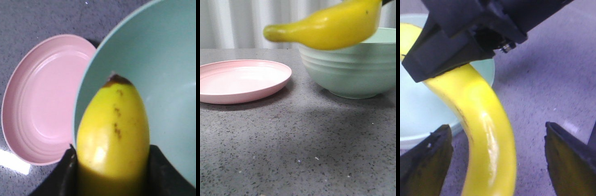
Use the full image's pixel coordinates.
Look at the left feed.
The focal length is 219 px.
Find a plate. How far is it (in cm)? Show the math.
Position in the image: (43, 99)
Endpoints: (26, 162), (59, 35)
Size in pixels = sqrt((59 - 26)**2 + (162 - 35)**2) = 131 px
Actual size ~ 20.5 cm
Distance from the camera = focal length * actual size / size in pixels = 219 * 20.5 / 131 = 34.3 cm
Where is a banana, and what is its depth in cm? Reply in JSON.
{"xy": [113, 135], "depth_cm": 9.0}
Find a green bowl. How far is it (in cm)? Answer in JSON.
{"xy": [182, 90], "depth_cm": 24.5}
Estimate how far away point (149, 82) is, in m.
0.252
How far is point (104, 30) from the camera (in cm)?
35.8
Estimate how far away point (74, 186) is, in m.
0.079
